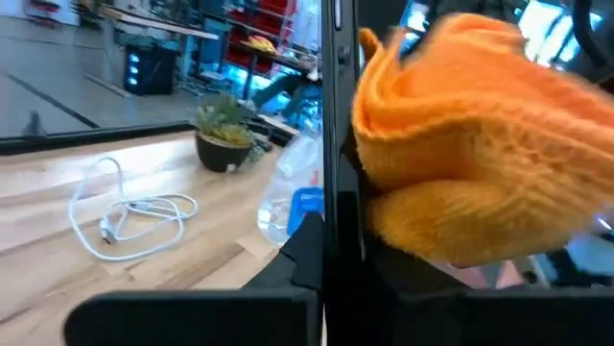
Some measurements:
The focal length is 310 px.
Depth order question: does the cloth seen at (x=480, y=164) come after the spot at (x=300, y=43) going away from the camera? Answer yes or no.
no
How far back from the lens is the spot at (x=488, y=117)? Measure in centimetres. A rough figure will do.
8 cm
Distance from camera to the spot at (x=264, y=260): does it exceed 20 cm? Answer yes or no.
yes
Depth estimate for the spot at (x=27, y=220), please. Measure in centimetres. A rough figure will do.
33 cm
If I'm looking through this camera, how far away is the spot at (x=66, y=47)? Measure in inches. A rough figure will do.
153 in
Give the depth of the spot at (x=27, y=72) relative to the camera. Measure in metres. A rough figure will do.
3.17 m
